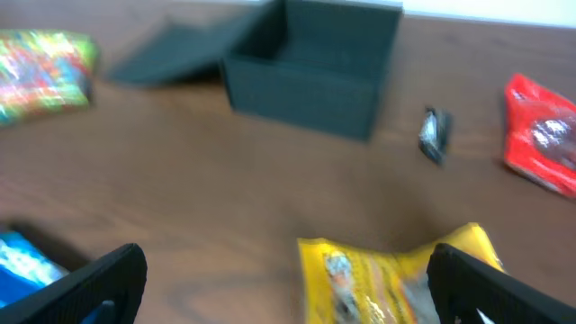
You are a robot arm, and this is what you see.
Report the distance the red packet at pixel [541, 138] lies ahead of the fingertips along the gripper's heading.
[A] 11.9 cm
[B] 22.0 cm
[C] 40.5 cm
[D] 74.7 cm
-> [B]
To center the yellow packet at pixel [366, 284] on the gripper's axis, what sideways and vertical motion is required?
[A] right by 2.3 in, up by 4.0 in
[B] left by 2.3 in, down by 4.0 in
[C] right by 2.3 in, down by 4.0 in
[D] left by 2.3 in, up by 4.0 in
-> [C]
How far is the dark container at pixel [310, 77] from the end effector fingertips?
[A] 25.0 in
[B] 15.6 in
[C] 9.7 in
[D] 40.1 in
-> [C]
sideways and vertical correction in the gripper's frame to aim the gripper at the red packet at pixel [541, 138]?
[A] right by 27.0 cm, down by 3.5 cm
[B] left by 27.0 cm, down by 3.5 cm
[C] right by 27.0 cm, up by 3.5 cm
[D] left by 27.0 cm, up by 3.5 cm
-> [A]
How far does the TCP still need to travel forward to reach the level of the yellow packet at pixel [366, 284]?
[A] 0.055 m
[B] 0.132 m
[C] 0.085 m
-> [C]
